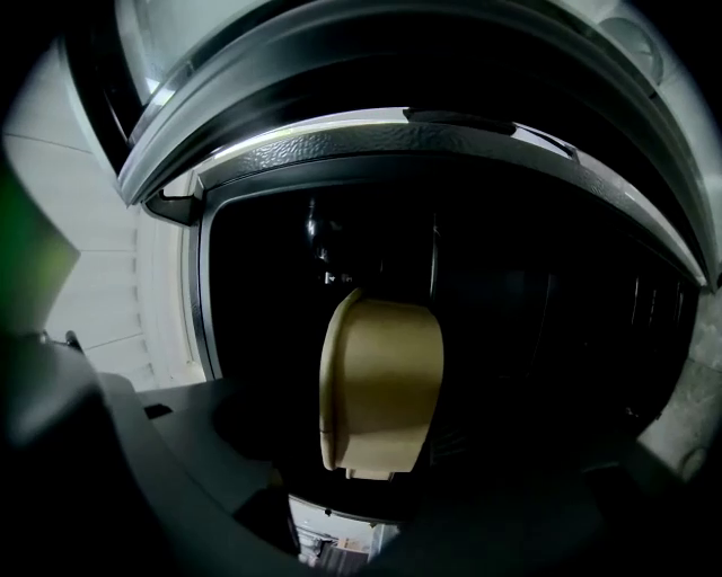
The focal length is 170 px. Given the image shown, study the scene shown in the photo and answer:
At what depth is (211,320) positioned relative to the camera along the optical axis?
97mm

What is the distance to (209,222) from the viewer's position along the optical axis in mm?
87

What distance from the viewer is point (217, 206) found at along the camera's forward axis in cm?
8.3

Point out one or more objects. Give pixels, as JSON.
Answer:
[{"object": "container", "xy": [382, 384]}]

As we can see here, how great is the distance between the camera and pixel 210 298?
0.312ft

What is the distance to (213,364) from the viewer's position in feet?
0.34

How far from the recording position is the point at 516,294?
1.024 ft

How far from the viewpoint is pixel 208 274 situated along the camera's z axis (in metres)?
0.09
